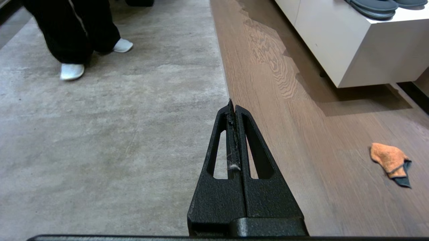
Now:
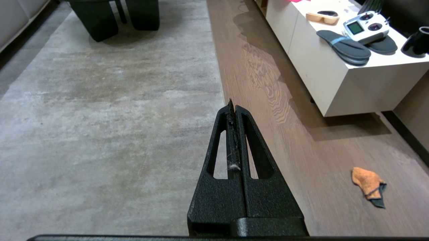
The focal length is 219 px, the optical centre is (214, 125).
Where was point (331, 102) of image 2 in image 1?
[346, 72]
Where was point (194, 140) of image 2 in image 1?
[190, 115]
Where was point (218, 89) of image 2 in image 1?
[217, 63]
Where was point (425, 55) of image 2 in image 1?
out of view
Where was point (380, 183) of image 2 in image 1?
[405, 160]
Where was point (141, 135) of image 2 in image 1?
[131, 110]
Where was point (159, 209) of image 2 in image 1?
[149, 189]
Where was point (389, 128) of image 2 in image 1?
[409, 102]
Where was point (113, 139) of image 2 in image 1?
[99, 115]
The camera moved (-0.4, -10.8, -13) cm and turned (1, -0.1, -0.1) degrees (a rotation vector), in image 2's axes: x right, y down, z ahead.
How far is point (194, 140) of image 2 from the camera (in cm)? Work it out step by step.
Match in image 1: (190, 115)
Lens distortion: small
Corrected for the turn = (190, 115) rotated by (-1, 0.1, 0.1) degrees = (190, 119)
Parallax in y = 119 - 140 = -21 px
Pixels from centre = 119 - 125 = -6 px
Depth = (focal length * move down - pixels from centre * move ahead) / parallax = (219 * (-10.8) - (-6) * (-13)) / (-21) = (-2365.2 - 78) / (-21) = -2443.2 / (-21) = 116.3 cm
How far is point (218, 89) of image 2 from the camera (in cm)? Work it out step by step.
Match in image 1: (217, 63)
Lens distortion: small
Corrected for the turn = (217, 63) rotated by (-1, 0.1, 0.1) degrees = (217, 67)
Parallax in y = 67 - 89 = -22 px
Pixels from centre = 67 - 125 = -58 px
Depth = (focal length * move down - pixels from centre * move ahead) / parallax = (219 * (-10.8) - (-58) * (-13)) / (-22) = (-2365.2 - 754) / (-22) = -3119.2 / (-22) = 141.8 cm
